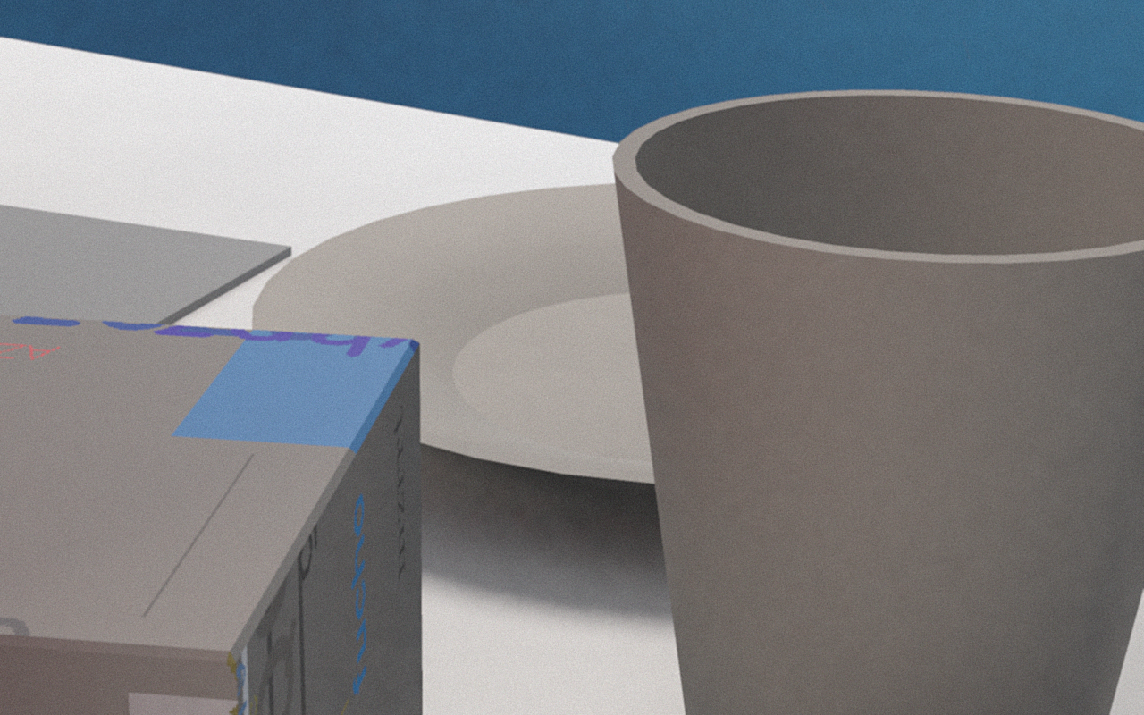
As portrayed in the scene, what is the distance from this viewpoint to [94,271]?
1.783 ft

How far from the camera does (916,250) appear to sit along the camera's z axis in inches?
14.48

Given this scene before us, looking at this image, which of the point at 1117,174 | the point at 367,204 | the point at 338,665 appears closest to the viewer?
the point at 338,665

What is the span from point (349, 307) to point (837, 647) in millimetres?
195

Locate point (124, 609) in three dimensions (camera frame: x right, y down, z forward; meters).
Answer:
(-0.044, 0.025, 0.251)

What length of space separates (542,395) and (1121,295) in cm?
18.9

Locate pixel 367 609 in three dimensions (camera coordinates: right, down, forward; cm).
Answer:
(-2.5, 3.0, 30.5)

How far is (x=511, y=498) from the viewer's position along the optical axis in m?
0.436

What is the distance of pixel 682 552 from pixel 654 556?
8.2 cm

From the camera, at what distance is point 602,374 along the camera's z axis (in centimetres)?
48.3

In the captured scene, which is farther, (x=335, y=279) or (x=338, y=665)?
(x=335, y=279)

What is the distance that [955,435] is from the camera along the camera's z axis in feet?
0.987

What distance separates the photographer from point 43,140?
0.651 metres

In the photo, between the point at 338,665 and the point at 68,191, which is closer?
the point at 338,665

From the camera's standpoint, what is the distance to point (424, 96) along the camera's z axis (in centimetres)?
94.3

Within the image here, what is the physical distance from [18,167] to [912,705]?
36.8 cm

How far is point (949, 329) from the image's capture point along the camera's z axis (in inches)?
11.57

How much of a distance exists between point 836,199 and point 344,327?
14.2 cm

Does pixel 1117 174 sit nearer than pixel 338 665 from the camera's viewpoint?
No

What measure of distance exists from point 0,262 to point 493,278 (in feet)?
0.365

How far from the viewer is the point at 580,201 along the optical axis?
55.1 cm

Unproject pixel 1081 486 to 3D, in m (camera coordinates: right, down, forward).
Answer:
(0.062, 0.016, 0.309)

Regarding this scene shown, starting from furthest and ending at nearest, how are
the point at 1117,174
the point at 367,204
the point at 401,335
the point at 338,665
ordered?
the point at 367,204 > the point at 401,335 > the point at 1117,174 > the point at 338,665
